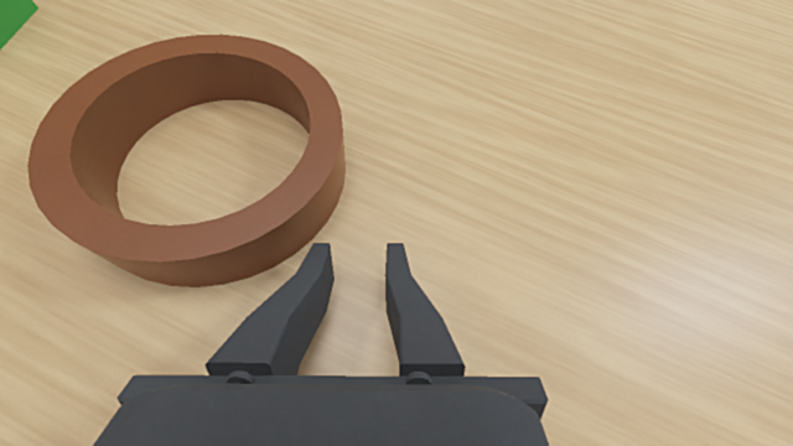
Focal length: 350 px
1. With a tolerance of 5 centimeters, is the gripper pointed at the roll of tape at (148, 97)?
No
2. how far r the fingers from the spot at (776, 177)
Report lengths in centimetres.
Approx. 19.9 centimeters
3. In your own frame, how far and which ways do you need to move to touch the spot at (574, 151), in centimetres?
Right: 9.4 centimeters, up: 1.7 centimeters, forward: 6.1 centimeters
